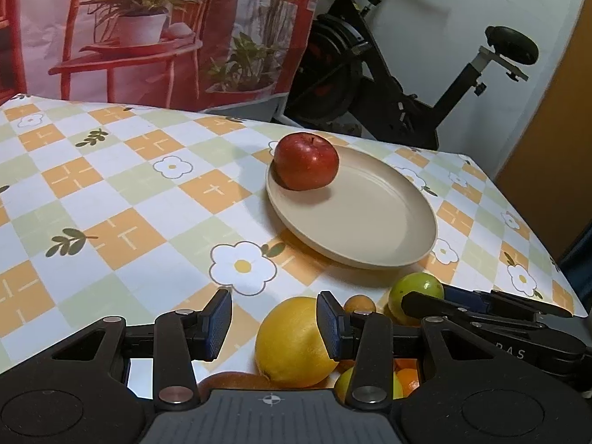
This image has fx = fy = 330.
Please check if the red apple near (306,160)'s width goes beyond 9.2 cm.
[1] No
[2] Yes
1
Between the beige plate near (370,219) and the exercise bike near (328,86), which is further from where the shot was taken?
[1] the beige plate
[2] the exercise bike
2
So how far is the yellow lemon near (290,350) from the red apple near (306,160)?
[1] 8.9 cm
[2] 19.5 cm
2
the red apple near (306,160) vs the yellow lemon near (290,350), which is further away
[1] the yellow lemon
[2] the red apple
2
